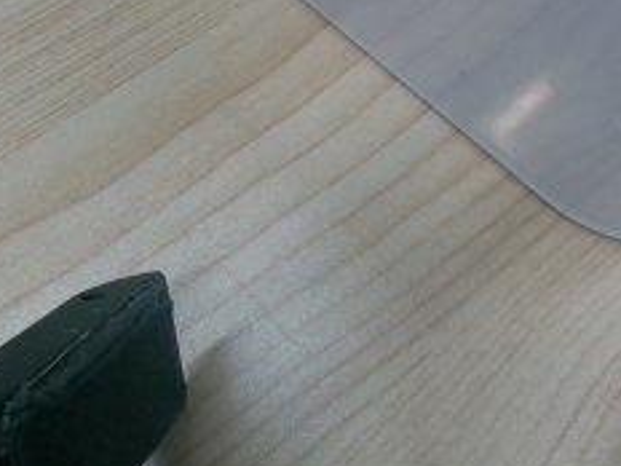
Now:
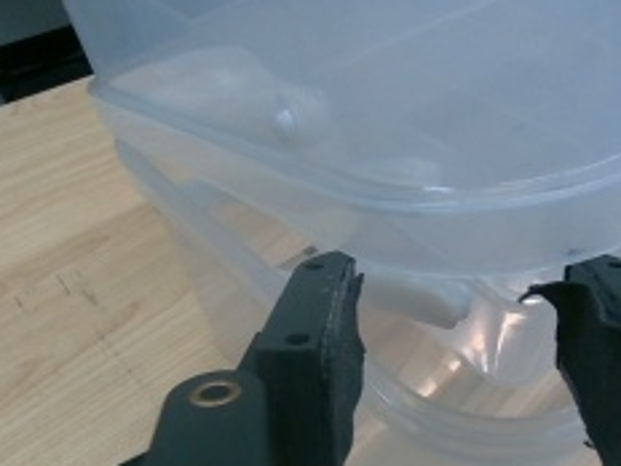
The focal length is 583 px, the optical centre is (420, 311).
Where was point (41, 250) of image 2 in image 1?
out of view
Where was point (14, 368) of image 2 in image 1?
out of view
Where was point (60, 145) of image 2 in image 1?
out of view
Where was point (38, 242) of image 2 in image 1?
out of view
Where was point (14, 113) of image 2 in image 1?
out of view
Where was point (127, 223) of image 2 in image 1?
out of view
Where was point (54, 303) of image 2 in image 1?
out of view
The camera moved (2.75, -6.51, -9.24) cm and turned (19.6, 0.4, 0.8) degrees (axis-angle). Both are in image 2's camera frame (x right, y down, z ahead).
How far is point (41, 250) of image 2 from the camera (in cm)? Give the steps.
Match in image 1: out of view, so can't triangulate
Depth by eye ≈ 30.7 cm
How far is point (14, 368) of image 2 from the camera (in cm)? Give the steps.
Match in image 1: out of view, so can't triangulate
Depth by eye ≈ 25.4 cm
